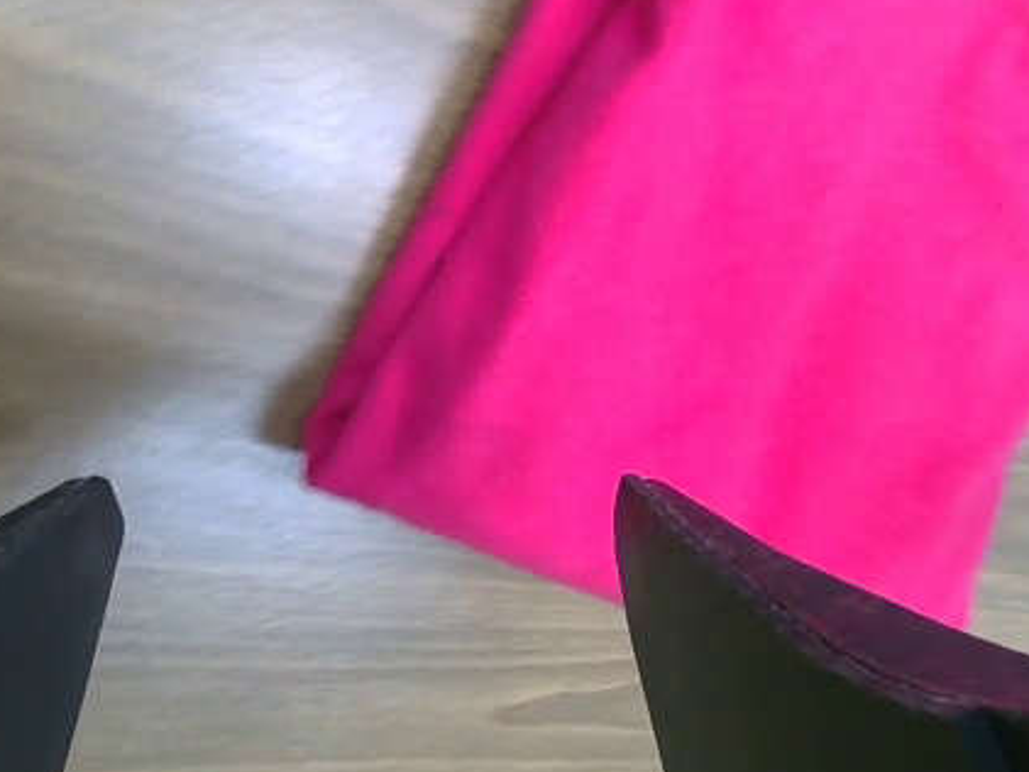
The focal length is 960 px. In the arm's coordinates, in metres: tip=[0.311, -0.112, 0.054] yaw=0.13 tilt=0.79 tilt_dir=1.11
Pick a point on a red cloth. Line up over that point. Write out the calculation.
Red cloth: at (817, 152)
Spot straight below the gripper: (263, 426)
Offset right in the image ≈ 0.130 m
Offset up in the image ≈ 0.051 m
Image right, in the arm's axes = (cos(yaw), sin(yaw)) = (cos(0.13), sin(0.13)) = (0.992, 0.130)
Image up, in the arm's axes = (-sin(yaw), cos(yaw)) = (-0.130, 0.992)
Move = offset right × image right + offset up × image up = 0.130 × (0.992, 0.130) + 0.051 × (-0.130, 0.992) = (0.122, 0.067) m
New position = tip + move = (0.311, -0.112) + (0.122, 0.067) = (0.433, -0.045) m
Length of the move = √(0.122² + 0.067²) = 0.139 m
Already lined up (within 0.02 m)? 0.139 ≥ 0.02, so no
